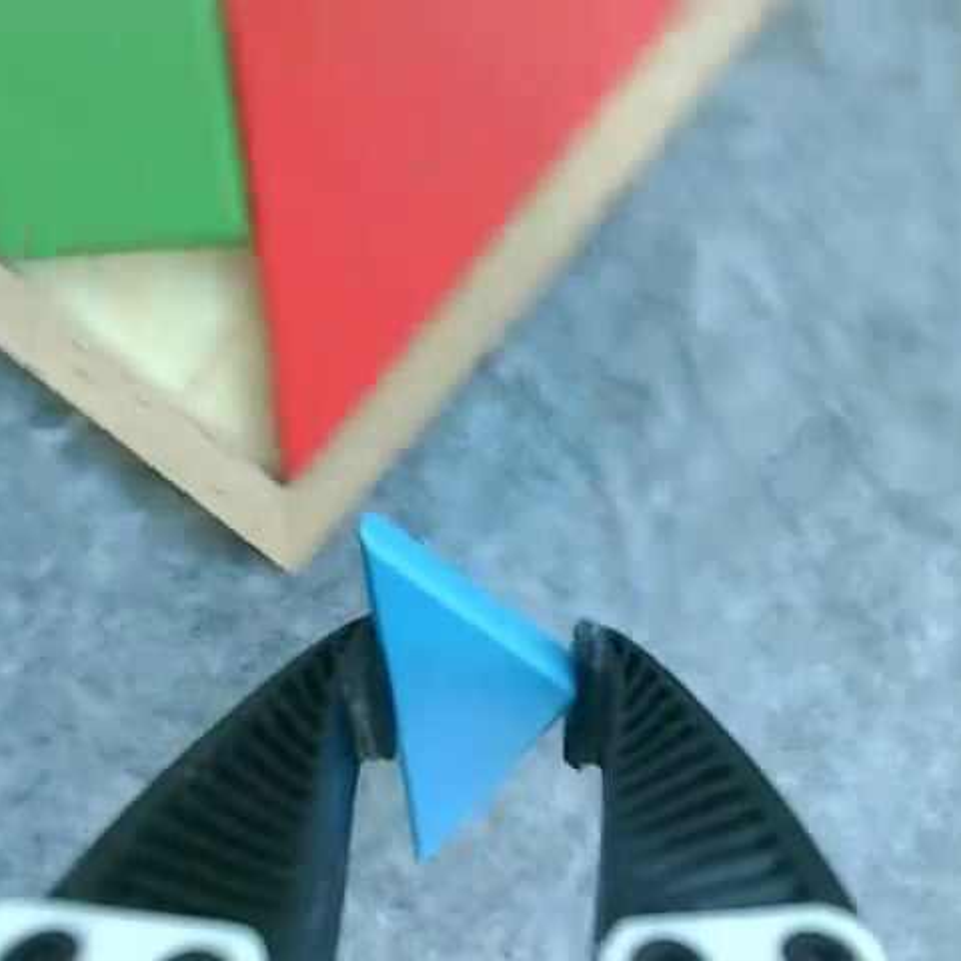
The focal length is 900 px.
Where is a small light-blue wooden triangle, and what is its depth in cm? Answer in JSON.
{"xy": [457, 681], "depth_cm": 11.6}
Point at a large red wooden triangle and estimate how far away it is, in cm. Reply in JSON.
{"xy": [411, 161], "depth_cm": 12.8}
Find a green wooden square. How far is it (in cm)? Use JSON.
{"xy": [93, 119], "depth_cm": 12.1}
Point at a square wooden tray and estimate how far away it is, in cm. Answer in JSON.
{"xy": [495, 283], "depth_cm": 13.4}
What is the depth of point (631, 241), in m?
0.144
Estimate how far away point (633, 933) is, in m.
0.077
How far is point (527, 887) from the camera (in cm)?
15.9
